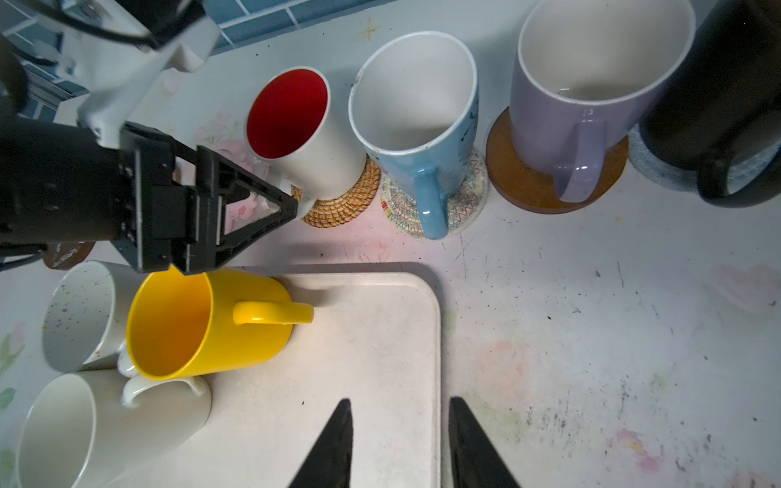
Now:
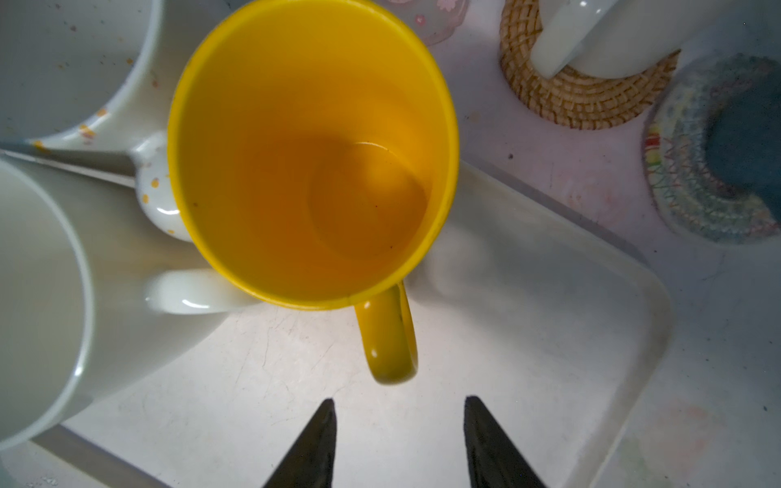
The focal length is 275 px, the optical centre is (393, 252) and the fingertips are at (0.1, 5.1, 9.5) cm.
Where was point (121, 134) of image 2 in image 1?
[110, 346]
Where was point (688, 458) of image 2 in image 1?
[518, 384]
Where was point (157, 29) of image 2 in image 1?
[114, 302]
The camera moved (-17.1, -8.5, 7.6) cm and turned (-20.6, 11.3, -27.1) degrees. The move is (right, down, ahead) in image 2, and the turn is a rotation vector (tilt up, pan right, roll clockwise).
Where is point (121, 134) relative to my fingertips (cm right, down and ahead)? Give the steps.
In image 1: (110, 346)
Lens distortion: small
With the camera's turn undone = (110, 346) rotated by (20.6, -11.3, 27.1) degrees = (-37, 60)
Shift in x = -37 − 121 = -158 px
Pixels from centre = -37 − 393 = -430 px
Depth = (focal length × move right − pixels from centre × move ahead) ÷ shift = (275 × (-17.1) − (-430) × 7.6) ÷ (-158) = (-4702.5 − (-3268)) ÷ (-158) = -1434.5 ÷ (-158) = 9.1 cm
Right of the camera ≈ -9.0 cm
Down from the camera ≈ -3.7 cm
Offset = (right, down, depth) − fingertips = (-9.0, -3.7, 9.1) − (0.1, 5.1, 9.5) = (-9.1, -8.8, -0.4) cm
Between the fingers? no
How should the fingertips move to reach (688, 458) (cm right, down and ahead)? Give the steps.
In image 1: (518, 384)
Lens distortion: small
With the camera's turn undone = (518, 384) rotated by (20.6, -11.3, 27.1) degrees = (408, 299)
Shift in x = 408 − 688 = -280 px
Pixels from centre = 408 − 393 = 15 px
Depth = (focal length × move right − pixels from centre × move ahead) ÷ shift = (275 × (-17.1) − 15 × 7.6) ÷ (-280) = (-4702.5 − 114) ÷ (-280) = -4816.5 ÷ (-280) = 17.2 cm
Right of the camera ≈ 18.6 cm
Down from the camera ≈ 12.1 cm
Offset = (right, down, depth) − fingertips = (18.6, 12.1, 17.2) − (0.1, 5.1, 9.5) = (18.5, 7.0, 7.7) cm
Between the fingers? no
